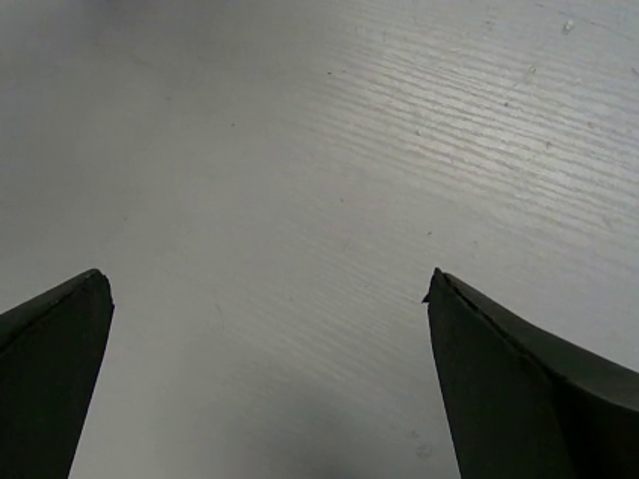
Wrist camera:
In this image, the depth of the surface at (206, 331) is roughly 27.7 cm.
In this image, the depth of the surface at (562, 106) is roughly 24.1 cm.
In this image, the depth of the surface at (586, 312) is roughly 23.5 cm.
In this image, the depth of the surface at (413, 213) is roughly 25.4 cm.
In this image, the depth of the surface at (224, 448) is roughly 27.3 cm.
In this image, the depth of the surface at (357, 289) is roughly 25.9 cm.
